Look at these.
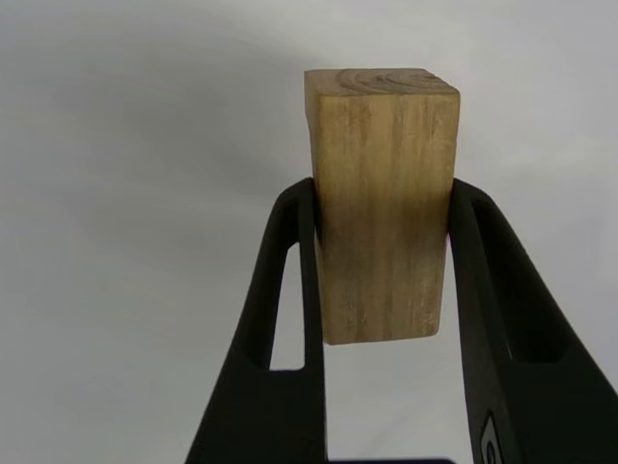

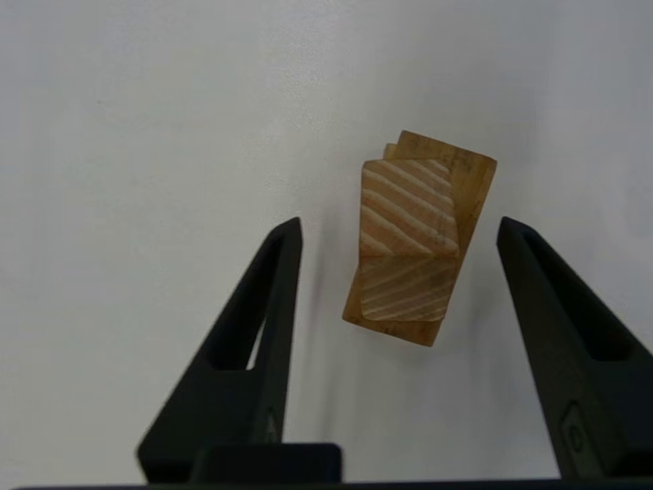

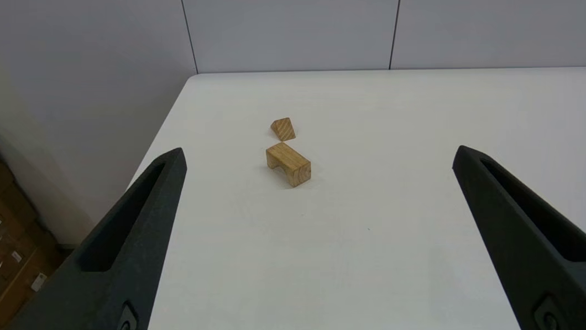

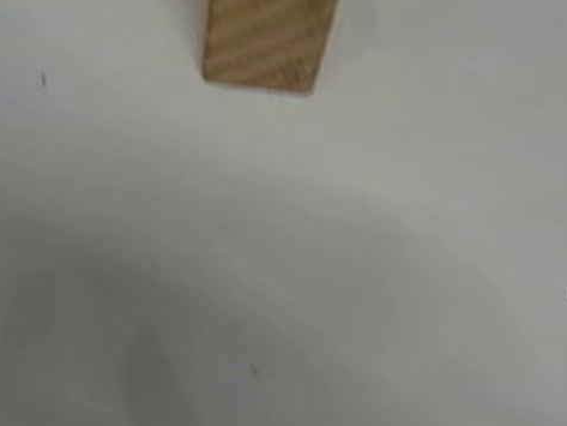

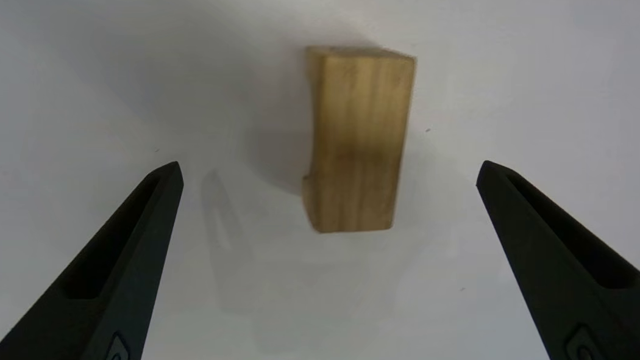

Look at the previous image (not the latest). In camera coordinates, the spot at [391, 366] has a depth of 185 mm.
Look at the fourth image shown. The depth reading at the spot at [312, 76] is 174 mm.
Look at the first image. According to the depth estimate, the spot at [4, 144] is 184 mm from the camera.
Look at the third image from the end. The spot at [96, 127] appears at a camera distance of 869 mm.
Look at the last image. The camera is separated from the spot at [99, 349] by 66 mm.
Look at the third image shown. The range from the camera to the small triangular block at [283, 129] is 552 mm.
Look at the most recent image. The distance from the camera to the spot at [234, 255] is 170 mm.
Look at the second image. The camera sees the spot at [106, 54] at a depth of 167 mm.
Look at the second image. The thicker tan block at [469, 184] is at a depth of 126 mm.
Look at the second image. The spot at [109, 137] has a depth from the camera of 172 mm.
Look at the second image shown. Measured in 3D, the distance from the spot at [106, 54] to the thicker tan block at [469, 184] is 137 mm.
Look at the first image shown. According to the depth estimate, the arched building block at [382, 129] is 104 mm from the camera.
